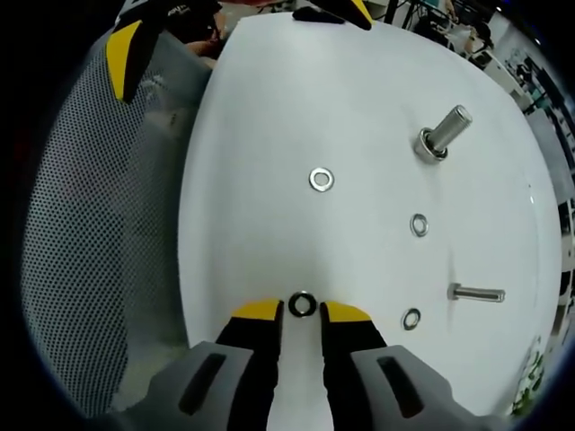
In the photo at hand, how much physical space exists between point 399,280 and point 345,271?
45 mm

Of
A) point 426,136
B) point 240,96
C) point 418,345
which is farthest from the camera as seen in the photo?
point 240,96

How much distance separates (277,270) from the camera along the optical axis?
0.13 m

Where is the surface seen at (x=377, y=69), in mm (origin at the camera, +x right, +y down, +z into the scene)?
(111, -200, 178)

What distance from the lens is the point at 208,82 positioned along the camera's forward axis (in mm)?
174

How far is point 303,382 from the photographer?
4.19 inches

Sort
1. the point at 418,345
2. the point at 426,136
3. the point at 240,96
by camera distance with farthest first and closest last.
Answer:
the point at 240,96, the point at 426,136, the point at 418,345

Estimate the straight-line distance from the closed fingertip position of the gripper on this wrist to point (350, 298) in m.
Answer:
0.04

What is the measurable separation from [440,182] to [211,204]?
0.20 meters

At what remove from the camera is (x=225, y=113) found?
0.16 meters

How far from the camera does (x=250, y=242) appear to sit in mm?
131

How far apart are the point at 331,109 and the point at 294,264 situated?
0.468ft

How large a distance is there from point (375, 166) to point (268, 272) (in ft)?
0.39

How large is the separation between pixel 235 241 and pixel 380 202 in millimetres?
112

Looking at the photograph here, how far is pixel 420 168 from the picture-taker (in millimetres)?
143

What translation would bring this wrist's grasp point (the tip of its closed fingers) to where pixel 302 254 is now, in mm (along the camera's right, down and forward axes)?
(1, -38, 4)

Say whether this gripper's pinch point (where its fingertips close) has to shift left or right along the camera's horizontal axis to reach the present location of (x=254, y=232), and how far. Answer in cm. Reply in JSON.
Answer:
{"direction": "left", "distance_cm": 3.2}

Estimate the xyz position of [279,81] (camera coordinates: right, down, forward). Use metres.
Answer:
(-0.016, -0.151, 0.168)

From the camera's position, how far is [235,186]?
14.1cm

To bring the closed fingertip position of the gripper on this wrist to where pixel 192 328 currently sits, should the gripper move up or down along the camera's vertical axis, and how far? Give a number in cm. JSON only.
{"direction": "down", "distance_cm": 2.4}

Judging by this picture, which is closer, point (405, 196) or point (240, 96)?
point (405, 196)

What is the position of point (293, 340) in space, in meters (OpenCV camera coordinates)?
(-0.001, 0.085, 0.115)

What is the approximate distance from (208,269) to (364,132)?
172 mm

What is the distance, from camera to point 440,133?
0.11m

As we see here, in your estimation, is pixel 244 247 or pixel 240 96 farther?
pixel 240 96

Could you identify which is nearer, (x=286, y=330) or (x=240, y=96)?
(x=286, y=330)

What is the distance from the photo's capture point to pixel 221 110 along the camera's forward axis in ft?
0.52
